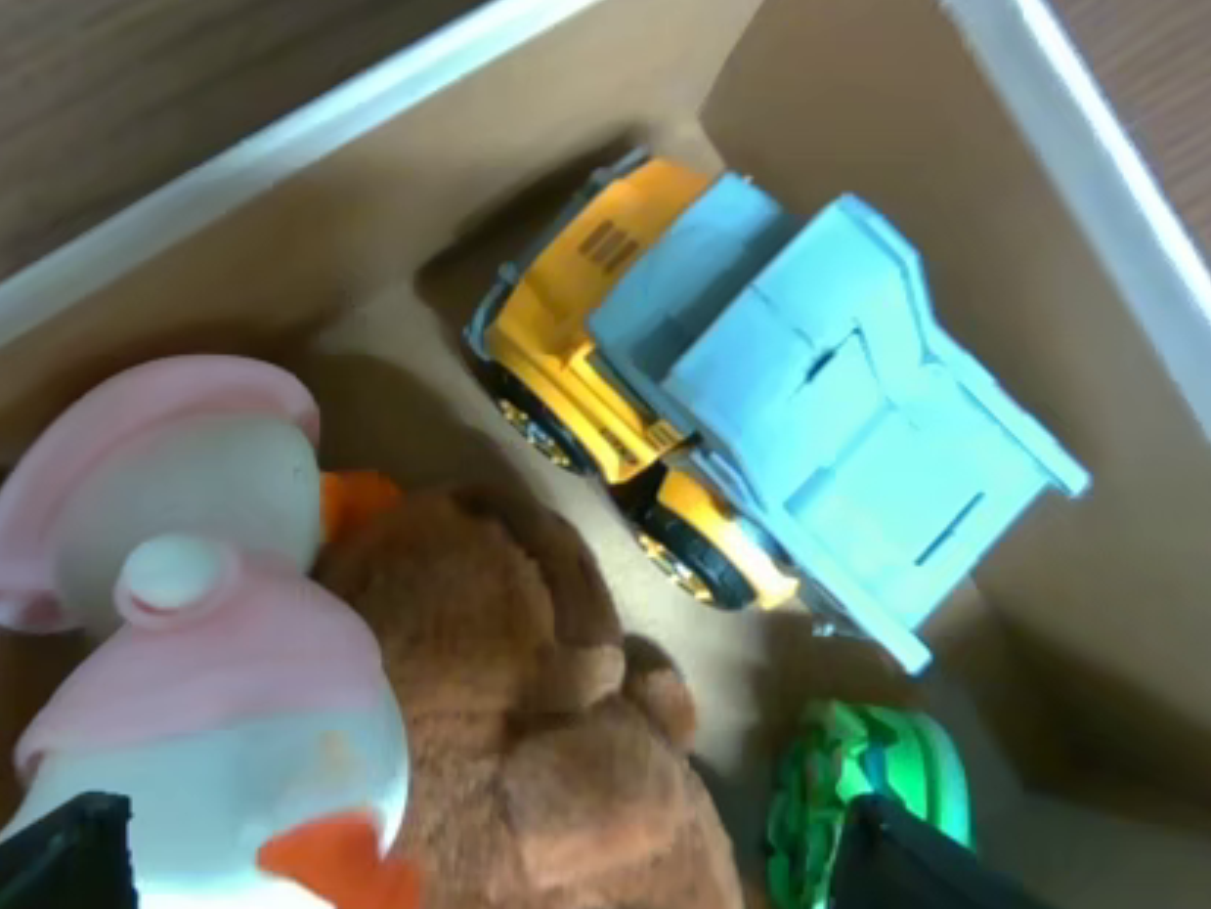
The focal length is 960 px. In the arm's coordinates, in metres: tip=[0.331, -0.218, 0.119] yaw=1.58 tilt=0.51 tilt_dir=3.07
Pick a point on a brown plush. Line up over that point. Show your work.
Brown plush: pixel (561, 831)
Where the gripper would land: (444, 738)
Gap right in the picture ~ 0.019 m
Gap up in the picture ~ -0.014 m
Picture right, in the arm's axes = (cos(yaw), sin(yaw)) = (cos(1.58), sin(1.58)) = (-0.009, 1.000)
Picture up, in the arm's axes = (-sin(yaw), cos(yaw)) = (-1.000, -0.009)
Move = gap right * picture right + gap up * picture up = 0.019 * (-0.009, 1.000) + (-0.014) * (-1.000, -0.009) = (0.014, 0.019) m
Goal = tip + move = (0.331, -0.218) + (0.014, 0.019) = (0.345, -0.199) m
Length of the move = sqrt(0.014**2 + 0.019**2) = 0.024 m
Lined up to begin with (within 0.02 m)? 0.024 >= 0.02, so no
